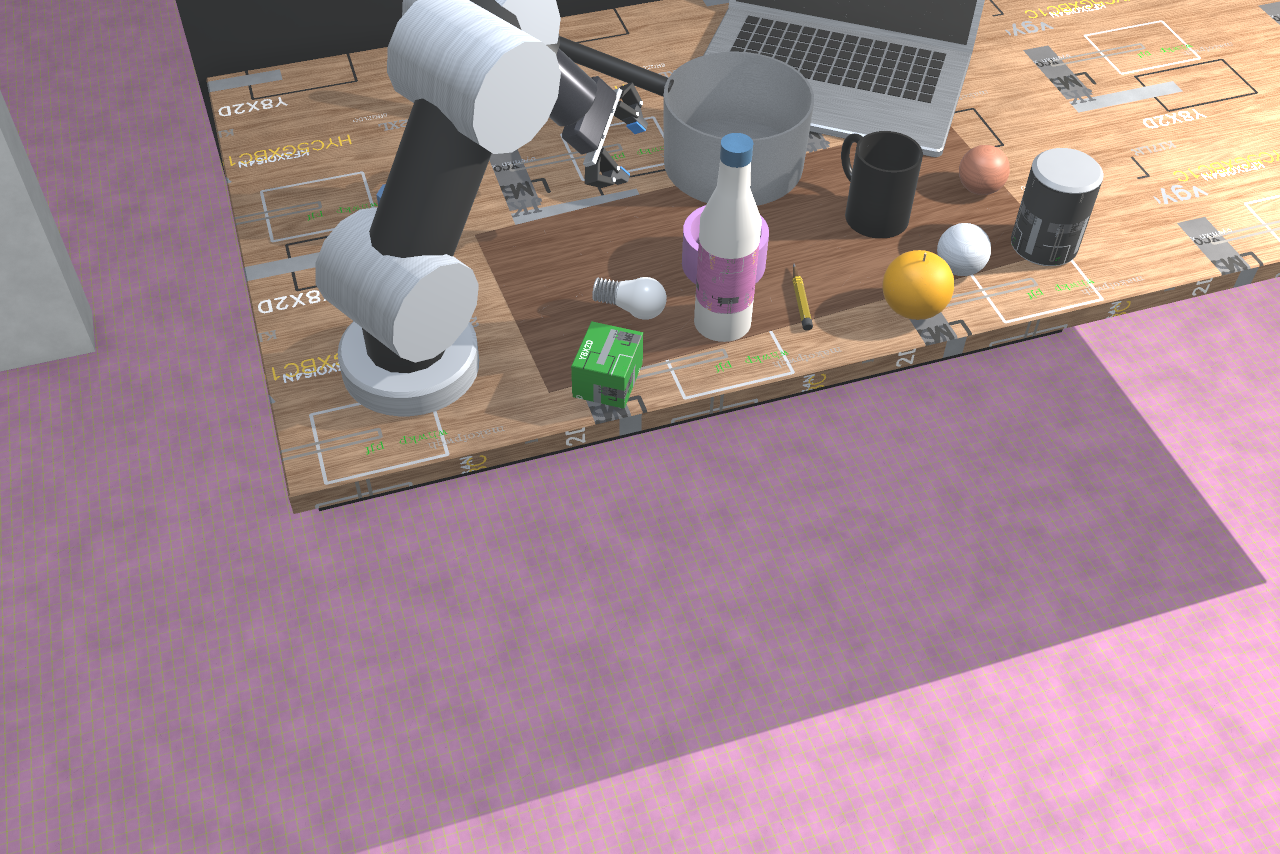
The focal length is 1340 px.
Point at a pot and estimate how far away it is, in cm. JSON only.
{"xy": [721, 110], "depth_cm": 162.3}
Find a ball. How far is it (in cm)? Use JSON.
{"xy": [964, 249], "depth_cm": 141.8}
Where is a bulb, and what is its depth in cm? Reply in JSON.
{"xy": [632, 296], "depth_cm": 138.2}
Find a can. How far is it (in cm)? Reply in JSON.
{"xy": [1056, 206], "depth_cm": 140.6}
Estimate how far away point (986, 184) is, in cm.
151.5
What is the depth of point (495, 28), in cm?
115.0
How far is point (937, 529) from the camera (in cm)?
234.9
